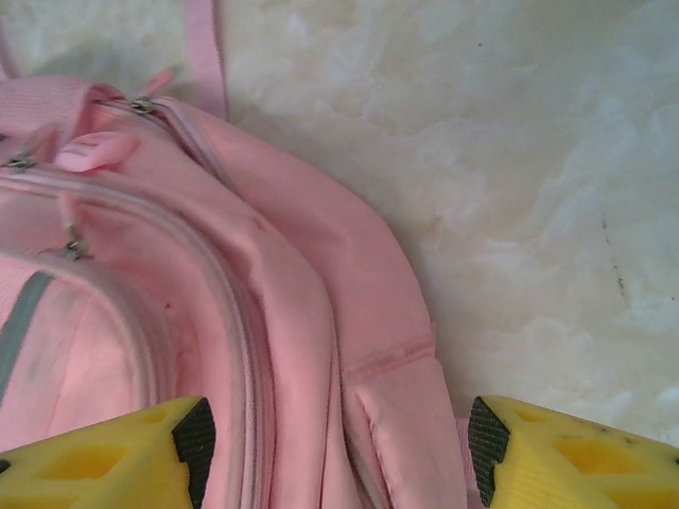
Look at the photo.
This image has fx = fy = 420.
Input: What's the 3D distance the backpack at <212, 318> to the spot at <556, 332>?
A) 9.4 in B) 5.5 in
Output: B
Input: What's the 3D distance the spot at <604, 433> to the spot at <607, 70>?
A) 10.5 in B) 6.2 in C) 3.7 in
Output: B
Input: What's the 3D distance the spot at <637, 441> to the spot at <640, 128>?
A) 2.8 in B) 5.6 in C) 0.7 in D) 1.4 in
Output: B
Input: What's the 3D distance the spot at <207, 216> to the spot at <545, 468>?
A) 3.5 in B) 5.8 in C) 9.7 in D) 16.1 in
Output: B
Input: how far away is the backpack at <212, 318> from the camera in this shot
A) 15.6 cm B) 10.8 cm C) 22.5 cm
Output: A
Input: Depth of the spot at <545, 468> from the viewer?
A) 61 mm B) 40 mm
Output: A
